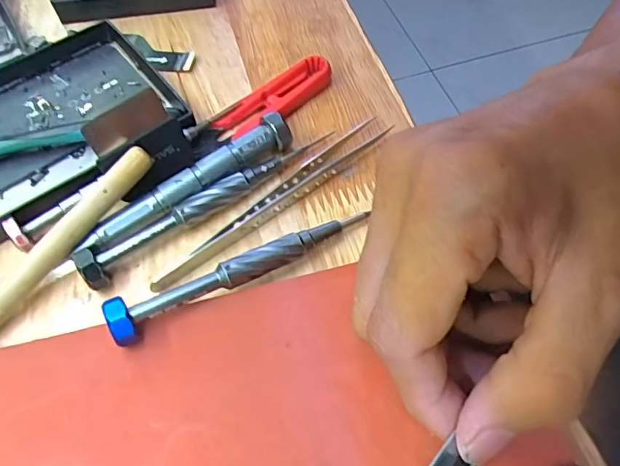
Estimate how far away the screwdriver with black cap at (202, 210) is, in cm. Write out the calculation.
Edges: (74, 264), (331, 133)
Physical span parallel to the image plane ≈ 12.7 cm
Apparent span = √((331 - 74)² + (264 - 133)²) = 288 px
Focal length ≈ 500 px
Depth = focal length × physical span / apparent span = 500 × 12.7 / 288 = 22.0 cm
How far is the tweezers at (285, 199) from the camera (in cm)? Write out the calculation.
Edges: (158, 290), (390, 125)
Physical span parallel to the image plane ≈ 12.7 cm
Apparent span = √((390 - 158)² + (290 - 125)²) = 285 px
Depth = focal length × physical span / apparent span = 500 × 12.7 / 285 = 22.3 cm
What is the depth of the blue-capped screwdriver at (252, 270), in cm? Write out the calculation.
Edges: (112, 337), (366, 211)
Physical span parallel to the image plane ≈ 11.0 cm
Apparent span = √((366 - 112)² + (337 - 211)²) = 284 px
Depth = focal length × physical span / apparent span = 500 × 11.0 / 284 = 19.4 cm
